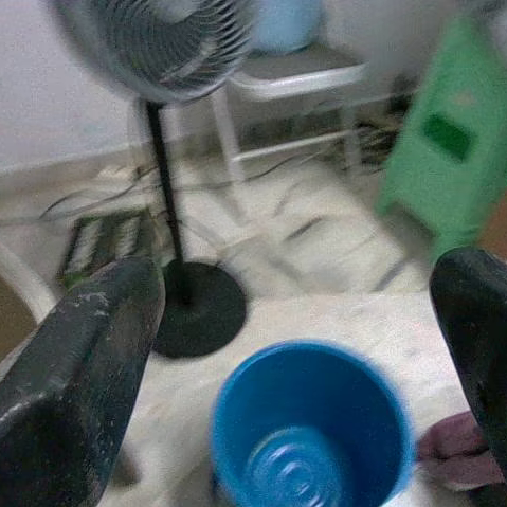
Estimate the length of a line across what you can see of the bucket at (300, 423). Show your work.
Actual size ≈ 26.9 cm
Opposite edges: (211, 423), (409, 423)
Apparent size = 409 - 211 = 198 px
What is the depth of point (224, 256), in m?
1.117
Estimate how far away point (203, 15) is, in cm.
53.2
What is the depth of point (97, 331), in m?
0.066
